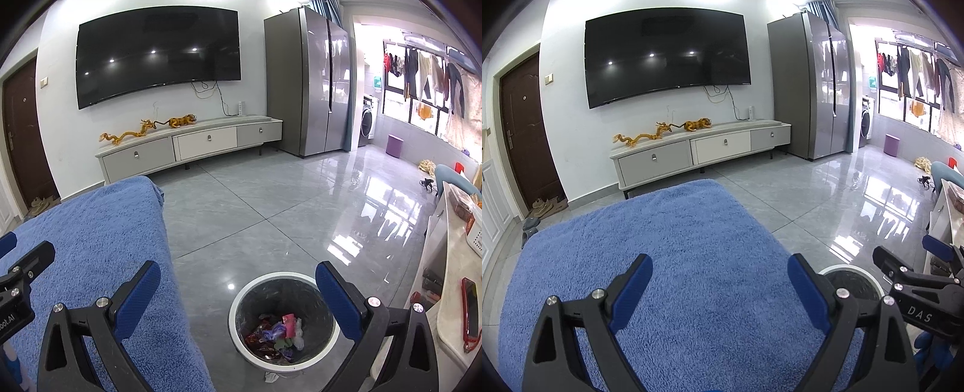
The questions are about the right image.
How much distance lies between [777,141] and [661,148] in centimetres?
123.5

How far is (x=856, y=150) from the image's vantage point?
2159mm

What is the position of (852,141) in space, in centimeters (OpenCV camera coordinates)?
(185.2, -85.6, 200.7)

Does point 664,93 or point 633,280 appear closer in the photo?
point 633,280

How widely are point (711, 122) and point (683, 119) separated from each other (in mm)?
294

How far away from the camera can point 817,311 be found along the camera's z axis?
2.58 inches

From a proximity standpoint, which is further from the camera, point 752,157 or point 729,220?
point 752,157

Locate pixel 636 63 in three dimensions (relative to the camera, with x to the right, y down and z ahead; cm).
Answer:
(-67.4, -112.2, 105.7)

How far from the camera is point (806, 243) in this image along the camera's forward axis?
879mm

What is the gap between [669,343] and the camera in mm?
151

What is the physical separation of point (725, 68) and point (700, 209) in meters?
1.688

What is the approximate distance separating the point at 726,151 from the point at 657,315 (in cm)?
156.9

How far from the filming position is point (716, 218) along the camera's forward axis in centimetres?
33.6

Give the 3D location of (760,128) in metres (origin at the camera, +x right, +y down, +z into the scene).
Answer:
(0.386, -0.728, 1.685)

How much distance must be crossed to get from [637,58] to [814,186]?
5.914ft

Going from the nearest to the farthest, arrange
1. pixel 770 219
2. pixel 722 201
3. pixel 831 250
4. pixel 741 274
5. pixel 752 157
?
1. pixel 741 274
2. pixel 722 201
3. pixel 831 250
4. pixel 770 219
5. pixel 752 157

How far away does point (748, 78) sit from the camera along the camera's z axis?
1.580 meters

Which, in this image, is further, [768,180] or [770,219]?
[768,180]

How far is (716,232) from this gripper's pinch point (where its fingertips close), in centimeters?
17.3

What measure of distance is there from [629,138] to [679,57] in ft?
2.713

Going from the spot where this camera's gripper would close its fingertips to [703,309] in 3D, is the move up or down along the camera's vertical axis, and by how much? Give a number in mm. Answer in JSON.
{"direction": "down", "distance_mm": 88}

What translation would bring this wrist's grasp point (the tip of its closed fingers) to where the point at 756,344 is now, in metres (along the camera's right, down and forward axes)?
(0.037, 0.109, 0.016)

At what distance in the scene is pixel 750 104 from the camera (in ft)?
5.972

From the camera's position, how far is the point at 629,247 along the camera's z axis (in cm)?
28.2

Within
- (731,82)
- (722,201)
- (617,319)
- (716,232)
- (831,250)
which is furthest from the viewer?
(731,82)

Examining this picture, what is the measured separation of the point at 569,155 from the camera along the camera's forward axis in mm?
1158

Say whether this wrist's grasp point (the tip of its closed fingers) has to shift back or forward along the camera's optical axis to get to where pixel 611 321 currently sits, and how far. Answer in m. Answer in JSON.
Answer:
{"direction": "back", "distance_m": 0.074}
